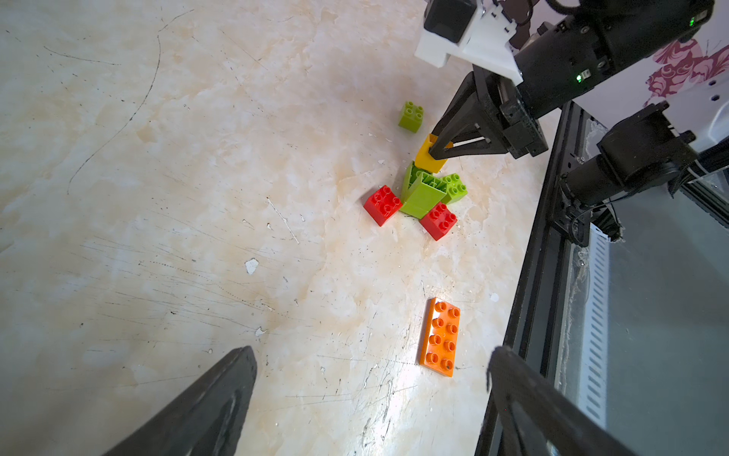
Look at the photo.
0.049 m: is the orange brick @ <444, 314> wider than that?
No.
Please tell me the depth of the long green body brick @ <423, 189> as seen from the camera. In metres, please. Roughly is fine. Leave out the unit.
0.28
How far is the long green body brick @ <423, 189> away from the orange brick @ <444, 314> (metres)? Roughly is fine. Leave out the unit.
0.13
